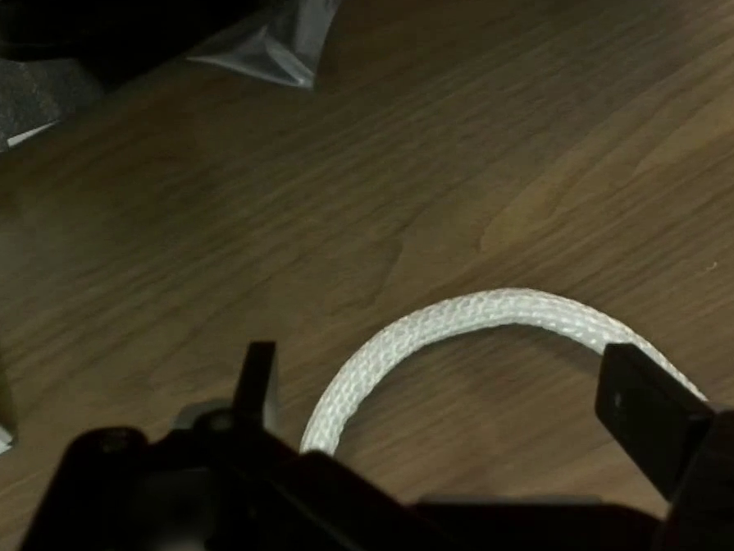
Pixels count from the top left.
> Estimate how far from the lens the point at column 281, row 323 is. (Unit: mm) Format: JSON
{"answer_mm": 235}
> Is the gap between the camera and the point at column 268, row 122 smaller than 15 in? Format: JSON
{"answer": true}
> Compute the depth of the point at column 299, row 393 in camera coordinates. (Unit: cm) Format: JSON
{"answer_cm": 23.9}
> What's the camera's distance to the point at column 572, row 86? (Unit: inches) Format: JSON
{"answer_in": 9.0}
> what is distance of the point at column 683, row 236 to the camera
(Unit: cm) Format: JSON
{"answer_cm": 23.8}
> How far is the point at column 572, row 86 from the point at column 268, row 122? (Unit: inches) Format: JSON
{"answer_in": 4.5}
